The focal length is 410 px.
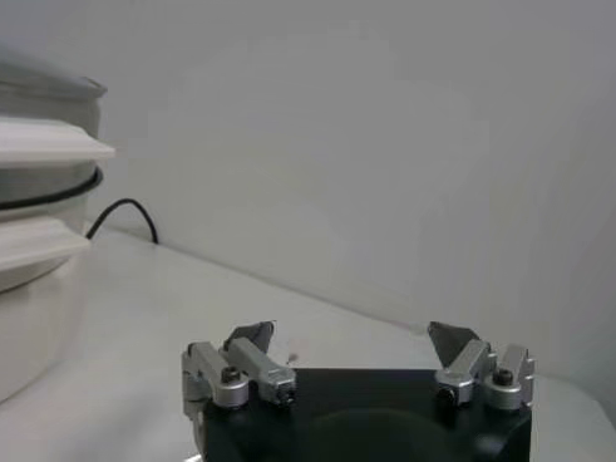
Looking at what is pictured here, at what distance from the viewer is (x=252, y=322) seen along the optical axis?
477mm

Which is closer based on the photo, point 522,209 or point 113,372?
point 113,372

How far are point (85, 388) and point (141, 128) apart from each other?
39.9 centimetres

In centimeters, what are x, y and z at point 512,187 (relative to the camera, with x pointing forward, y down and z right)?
(45.4, -4.9, 23.4)

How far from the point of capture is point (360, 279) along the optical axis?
1.780 ft

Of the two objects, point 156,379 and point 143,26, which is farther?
point 143,26

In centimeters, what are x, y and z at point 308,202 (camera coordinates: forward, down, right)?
(54.5, -3.7, 0.1)

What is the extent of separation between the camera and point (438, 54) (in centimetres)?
45.3

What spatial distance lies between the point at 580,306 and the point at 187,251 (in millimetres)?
527

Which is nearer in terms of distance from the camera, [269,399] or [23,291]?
[269,399]

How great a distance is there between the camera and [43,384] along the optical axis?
326mm

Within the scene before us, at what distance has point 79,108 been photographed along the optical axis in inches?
11.06

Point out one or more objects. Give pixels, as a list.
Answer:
- black cable [124,201]

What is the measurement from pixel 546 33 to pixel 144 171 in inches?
21.53

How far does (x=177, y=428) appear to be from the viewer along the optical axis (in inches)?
12.22

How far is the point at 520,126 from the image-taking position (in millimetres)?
439

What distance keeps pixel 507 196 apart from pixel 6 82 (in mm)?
454

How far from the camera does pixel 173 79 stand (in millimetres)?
586
